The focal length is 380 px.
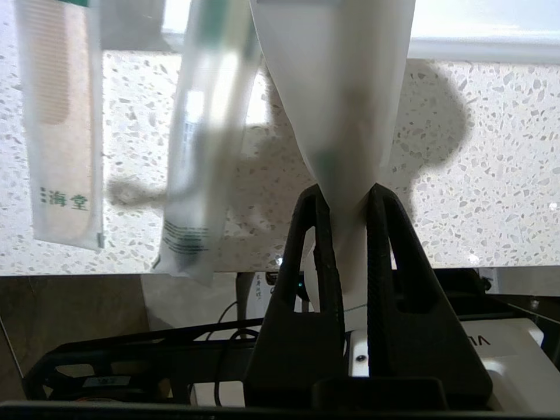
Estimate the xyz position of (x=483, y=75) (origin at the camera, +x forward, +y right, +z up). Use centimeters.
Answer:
(19.4, 10.9, 7.2)

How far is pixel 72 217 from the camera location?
0.736 ft

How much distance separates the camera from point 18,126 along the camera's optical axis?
208mm

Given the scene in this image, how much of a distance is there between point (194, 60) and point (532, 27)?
172 millimetres

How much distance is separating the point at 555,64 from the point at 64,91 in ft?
0.842

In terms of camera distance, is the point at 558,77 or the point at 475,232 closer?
the point at 558,77

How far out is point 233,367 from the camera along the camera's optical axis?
1.219 feet

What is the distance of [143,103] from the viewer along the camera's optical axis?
20.2 cm

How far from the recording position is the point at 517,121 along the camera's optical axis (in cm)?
20.3

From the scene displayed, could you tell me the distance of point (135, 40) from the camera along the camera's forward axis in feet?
0.626

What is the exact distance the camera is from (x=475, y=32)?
186 mm

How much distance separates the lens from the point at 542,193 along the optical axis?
0.219 m

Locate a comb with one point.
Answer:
[62, 128]

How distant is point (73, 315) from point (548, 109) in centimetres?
93.7

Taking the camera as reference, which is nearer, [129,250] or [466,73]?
[466,73]

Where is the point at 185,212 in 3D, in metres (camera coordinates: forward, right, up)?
(0.213, -0.051, -0.001)

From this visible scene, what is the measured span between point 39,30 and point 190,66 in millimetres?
70
